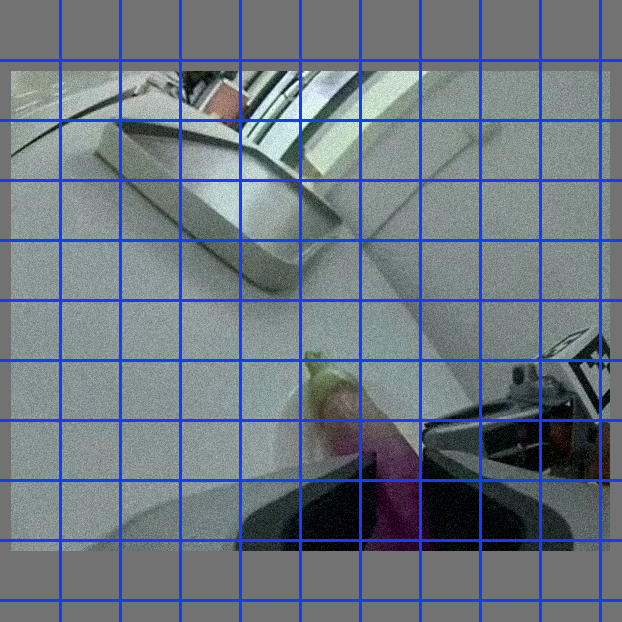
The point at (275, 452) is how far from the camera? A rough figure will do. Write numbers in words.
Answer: Twelve centimetres
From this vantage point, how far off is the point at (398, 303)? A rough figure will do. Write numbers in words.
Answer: Forty-seven centimetres
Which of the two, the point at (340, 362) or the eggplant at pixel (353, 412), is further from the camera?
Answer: The point at (340, 362)
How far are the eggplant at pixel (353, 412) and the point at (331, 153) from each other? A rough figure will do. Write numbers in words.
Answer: One hundred sixty-four centimetres
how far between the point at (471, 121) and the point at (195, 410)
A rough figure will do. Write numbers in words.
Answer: Ninety-one centimetres
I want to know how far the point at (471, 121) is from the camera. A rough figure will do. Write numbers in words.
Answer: Fifty-two centimetres
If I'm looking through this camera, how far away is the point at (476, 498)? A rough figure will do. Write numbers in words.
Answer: Five centimetres
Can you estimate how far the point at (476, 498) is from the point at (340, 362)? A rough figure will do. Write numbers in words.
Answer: Seventeen centimetres
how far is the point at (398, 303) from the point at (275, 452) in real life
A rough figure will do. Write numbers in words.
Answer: Forty-one centimetres
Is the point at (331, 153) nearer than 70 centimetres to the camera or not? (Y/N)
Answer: N
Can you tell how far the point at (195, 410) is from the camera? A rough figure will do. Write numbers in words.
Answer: Twelve centimetres
